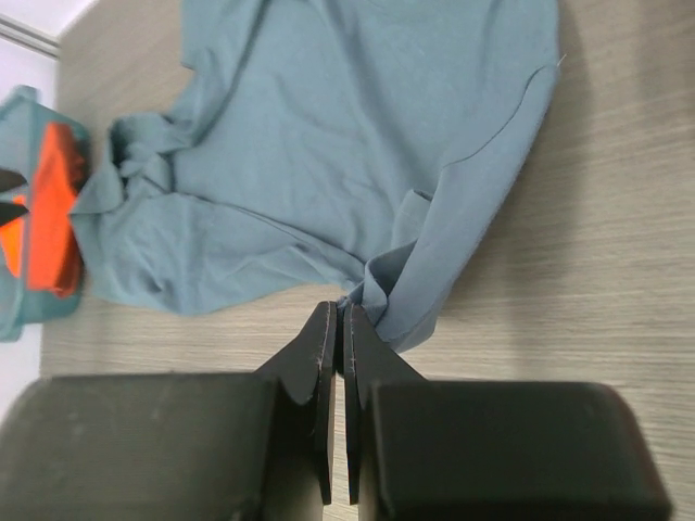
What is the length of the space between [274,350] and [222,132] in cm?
23.3

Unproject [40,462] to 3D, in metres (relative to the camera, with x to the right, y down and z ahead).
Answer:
(-0.022, 0.015, 0.030)

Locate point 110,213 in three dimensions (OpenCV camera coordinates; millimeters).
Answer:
(-330, -65, 583)

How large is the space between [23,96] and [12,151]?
131 millimetres

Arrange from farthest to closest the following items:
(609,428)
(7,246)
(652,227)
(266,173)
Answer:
(7,246) > (266,173) > (652,227) > (609,428)

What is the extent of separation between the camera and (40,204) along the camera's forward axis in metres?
0.594

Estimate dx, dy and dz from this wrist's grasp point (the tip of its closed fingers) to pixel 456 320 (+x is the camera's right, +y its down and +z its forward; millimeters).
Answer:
(73, 22, 129)

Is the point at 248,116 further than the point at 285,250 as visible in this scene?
Yes

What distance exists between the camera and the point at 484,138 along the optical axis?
0.267m

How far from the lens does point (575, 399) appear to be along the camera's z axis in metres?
0.033

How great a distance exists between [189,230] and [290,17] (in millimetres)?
239

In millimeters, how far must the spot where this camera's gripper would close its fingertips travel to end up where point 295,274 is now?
209

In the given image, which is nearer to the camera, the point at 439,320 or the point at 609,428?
the point at 609,428

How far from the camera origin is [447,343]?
28.1cm

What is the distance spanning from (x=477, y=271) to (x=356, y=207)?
109 mm

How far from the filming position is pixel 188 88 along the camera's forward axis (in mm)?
486

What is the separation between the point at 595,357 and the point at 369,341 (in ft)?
0.605

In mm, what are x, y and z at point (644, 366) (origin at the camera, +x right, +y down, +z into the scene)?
(152, 55, 217)

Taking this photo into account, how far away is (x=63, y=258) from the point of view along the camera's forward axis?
1.965 feet

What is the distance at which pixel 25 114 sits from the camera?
614 mm

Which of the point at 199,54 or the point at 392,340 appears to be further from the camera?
the point at 199,54

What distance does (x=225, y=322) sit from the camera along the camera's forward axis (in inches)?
16.46

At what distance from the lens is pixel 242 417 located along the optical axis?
0.107 ft

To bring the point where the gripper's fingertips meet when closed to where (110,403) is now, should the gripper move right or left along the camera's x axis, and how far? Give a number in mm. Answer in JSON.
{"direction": "left", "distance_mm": 16}

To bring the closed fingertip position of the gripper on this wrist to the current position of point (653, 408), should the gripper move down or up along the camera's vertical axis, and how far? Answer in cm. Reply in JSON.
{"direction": "down", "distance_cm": 5.7}

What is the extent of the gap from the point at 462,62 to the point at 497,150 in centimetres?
7.7

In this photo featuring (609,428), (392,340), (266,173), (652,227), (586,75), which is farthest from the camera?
(266,173)
